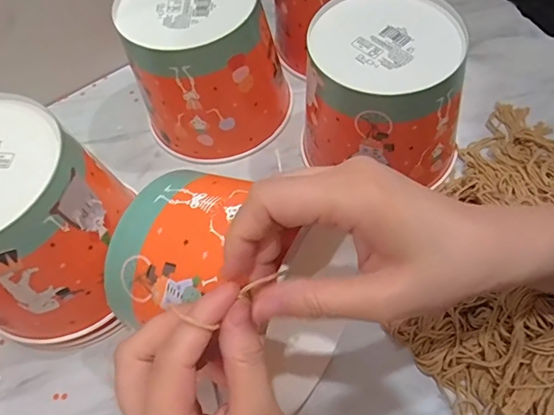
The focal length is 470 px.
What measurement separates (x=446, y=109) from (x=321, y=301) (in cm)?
23.4

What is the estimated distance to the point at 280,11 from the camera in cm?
52.3

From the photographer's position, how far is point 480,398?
35.1 centimetres

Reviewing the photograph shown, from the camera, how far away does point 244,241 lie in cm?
22.0

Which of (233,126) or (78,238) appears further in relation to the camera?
(233,126)

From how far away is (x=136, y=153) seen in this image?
527 mm

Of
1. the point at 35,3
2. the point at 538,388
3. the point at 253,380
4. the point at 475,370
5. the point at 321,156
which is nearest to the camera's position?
the point at 253,380

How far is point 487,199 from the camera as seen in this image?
37.7 centimetres

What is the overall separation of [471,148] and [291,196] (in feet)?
1.093

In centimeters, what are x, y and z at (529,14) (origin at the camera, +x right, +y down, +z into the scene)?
(31.0, -23.5, 55.6)

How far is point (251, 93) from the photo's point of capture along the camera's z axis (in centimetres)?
46.1

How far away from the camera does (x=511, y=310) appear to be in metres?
0.342

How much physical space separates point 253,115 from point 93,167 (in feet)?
0.559

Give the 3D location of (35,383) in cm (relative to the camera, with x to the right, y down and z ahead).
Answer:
(-20.1, 15.0, 41.5)

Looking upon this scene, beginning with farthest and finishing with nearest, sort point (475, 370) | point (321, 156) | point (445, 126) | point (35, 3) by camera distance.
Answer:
point (35, 3), point (321, 156), point (445, 126), point (475, 370)

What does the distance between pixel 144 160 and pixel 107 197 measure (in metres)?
0.150

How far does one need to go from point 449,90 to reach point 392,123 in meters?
0.053

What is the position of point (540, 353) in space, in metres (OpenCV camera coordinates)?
(0.195, 0.108, 0.328)

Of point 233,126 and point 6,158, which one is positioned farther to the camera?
point 233,126

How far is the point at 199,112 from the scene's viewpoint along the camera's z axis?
457mm

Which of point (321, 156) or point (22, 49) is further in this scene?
point (22, 49)

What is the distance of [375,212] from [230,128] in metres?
0.299

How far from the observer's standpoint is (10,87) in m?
0.541
